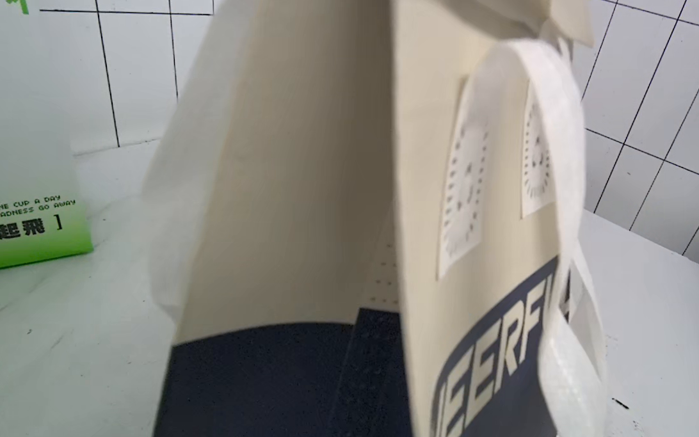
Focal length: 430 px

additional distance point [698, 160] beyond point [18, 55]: 217 mm.
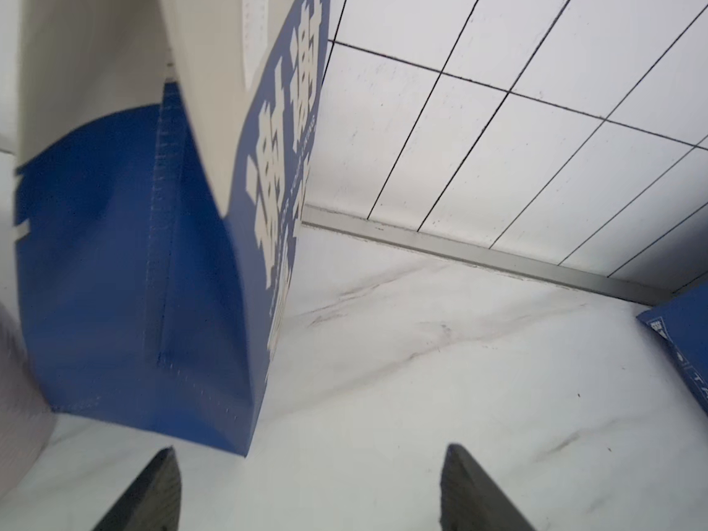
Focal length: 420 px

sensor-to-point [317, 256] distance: 329 mm.
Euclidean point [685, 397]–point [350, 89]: 353 mm.
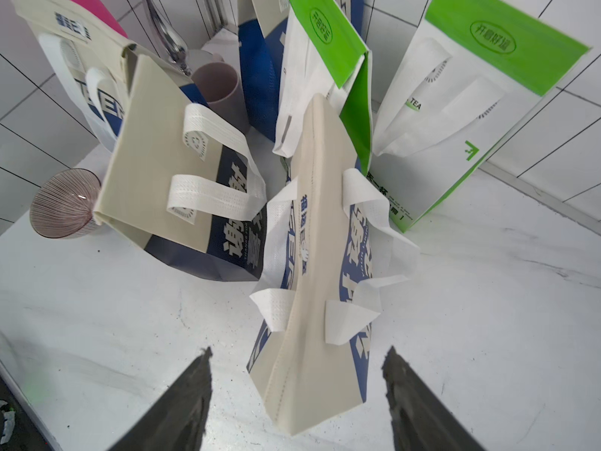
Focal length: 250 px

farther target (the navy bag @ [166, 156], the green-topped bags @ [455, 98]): The green-topped bags.
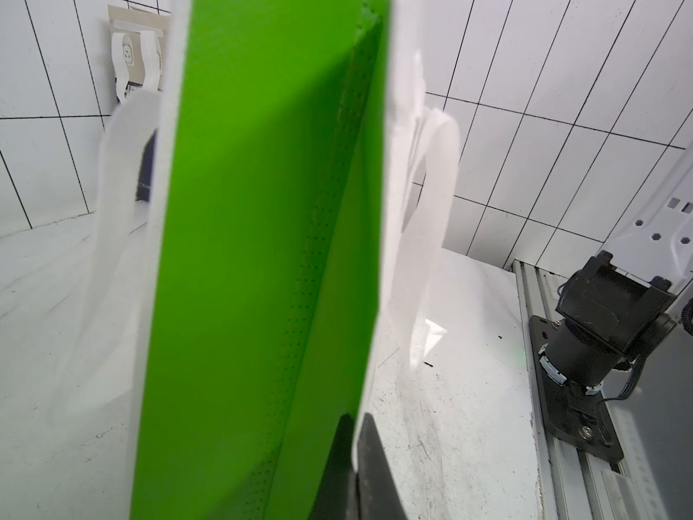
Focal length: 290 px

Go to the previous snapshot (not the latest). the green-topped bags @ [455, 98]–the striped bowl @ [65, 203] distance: 588 mm.
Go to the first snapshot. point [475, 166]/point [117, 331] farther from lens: Point [117, 331].
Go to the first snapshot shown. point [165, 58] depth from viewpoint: 590 mm.
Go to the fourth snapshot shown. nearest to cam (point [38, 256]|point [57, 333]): Point [57, 333].
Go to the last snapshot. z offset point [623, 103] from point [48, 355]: 183 mm.
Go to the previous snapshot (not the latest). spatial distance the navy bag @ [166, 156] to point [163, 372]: 318 mm.
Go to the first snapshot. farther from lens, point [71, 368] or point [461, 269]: Point [71, 368].
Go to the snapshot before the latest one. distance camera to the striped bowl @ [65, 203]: 430 mm.
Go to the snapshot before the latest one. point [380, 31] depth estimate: 410 mm.
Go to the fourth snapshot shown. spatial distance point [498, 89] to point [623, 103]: 186 mm.
